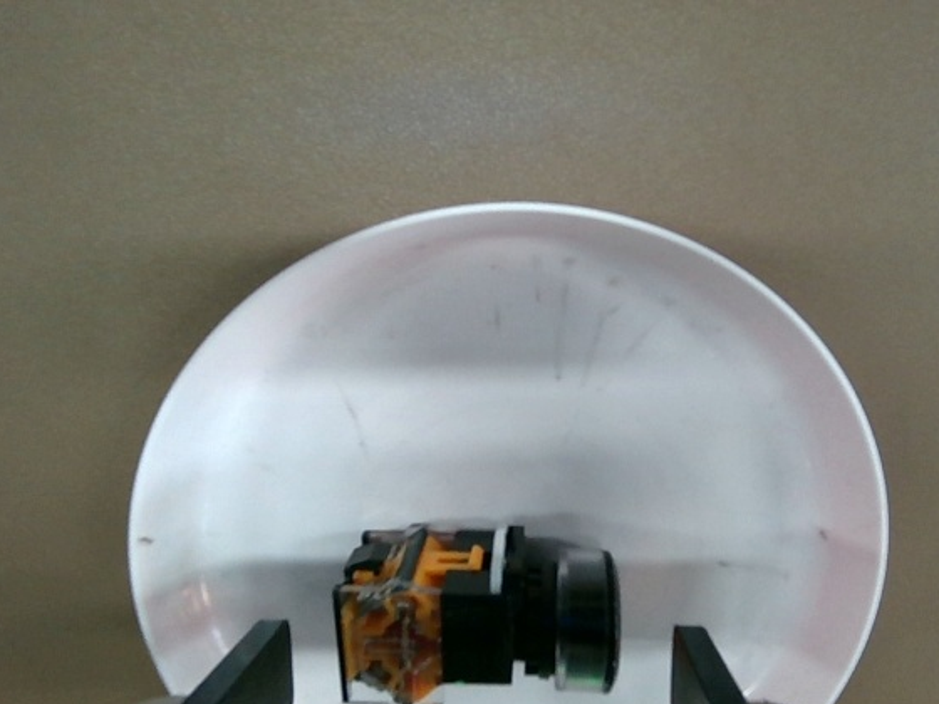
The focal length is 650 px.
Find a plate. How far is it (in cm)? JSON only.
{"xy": [569, 372], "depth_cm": 16.1}
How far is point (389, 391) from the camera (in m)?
0.161
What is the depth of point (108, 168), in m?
0.146
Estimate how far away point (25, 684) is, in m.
0.184
